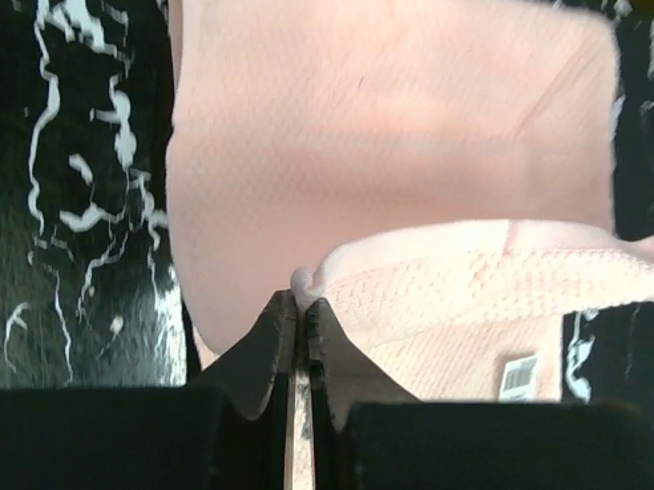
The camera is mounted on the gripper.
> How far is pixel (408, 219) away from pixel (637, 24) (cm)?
21.6
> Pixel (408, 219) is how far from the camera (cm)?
26.7
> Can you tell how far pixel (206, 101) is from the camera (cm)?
22.0
